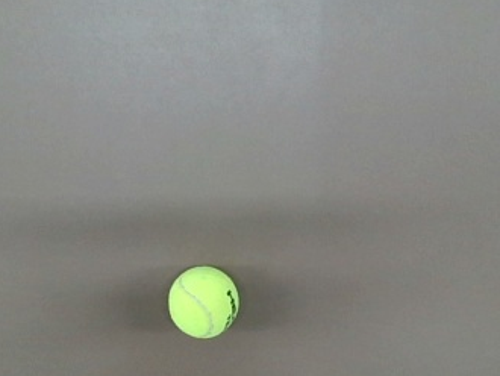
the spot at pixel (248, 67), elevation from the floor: 0.0cm
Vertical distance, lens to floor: 54.9cm
